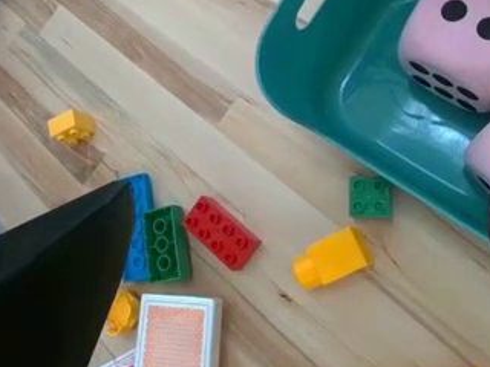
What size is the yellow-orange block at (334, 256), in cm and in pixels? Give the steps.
Real size ~ 5.8 cm
Edge pixels: (295, 273), (363, 244)
Size in the image = sqrt((363 - 295)**2 + (273 - 244)**2) = 74 px
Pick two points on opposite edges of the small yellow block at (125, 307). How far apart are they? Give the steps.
Real size ~ 3.8 cm
Edge pixels: (117, 334), (131, 292)
Size in the image = sqrt((131 - 117)**2 + (334 - 292)**2) = 44 px
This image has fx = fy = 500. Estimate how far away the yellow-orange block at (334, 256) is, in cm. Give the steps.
Depth = focal length * real size / size in the image = 500 * 5.8 / 74 = 39.2 cm
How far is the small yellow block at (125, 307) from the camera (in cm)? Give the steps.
Depth = focal length * real size / size in the image = 500 * 3.8 / 44 = 43.2 cm
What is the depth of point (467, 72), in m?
0.332
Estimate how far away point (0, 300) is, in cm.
6.2
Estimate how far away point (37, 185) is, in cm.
53.0
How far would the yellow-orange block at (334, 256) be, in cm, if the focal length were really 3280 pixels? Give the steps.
Depth = focal length * real size / size in the image = 3280 * 5.8 / 74 = 257.1 cm
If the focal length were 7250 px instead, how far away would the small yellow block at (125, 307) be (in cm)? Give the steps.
Depth = focal length * real size / size in the image = 7250 * 3.8 / 44 = 626.1 cm
